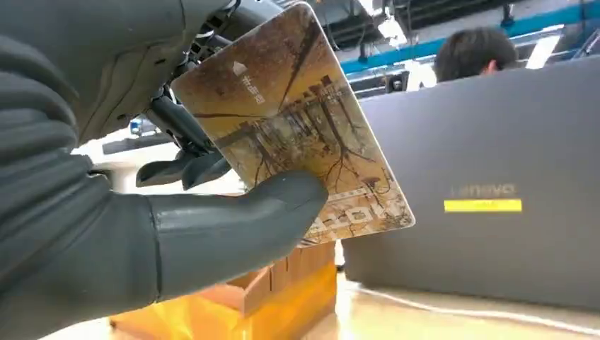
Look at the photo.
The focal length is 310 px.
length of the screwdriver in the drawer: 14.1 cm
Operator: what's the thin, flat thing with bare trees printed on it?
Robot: it's a card with a picture of trees on it.
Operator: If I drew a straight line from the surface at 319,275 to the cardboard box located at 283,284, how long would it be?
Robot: The vector from the surface at 319,275 to the cardboard box located at 283,284 has a length of 6.4 cm.
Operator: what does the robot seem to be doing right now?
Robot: it seems to be holding up a card in its gripper.
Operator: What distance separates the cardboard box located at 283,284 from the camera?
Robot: The depth of the cardboard box located at 283,284 is 28.3 cm.
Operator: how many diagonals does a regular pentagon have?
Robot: five
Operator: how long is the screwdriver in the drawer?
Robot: 14.1 cm
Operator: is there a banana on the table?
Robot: no, there isn't.
